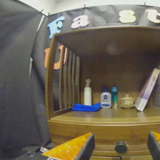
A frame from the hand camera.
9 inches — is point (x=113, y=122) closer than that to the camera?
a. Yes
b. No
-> b
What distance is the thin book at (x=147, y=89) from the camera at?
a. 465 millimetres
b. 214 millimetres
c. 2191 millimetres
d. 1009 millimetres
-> a
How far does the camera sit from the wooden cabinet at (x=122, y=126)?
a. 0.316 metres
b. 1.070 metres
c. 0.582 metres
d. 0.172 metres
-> a
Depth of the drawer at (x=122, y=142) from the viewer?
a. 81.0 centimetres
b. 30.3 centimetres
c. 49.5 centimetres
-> b
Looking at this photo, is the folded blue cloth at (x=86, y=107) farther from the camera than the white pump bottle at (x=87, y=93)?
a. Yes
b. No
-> b
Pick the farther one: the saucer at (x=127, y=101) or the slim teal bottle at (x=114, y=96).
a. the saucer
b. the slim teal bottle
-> b
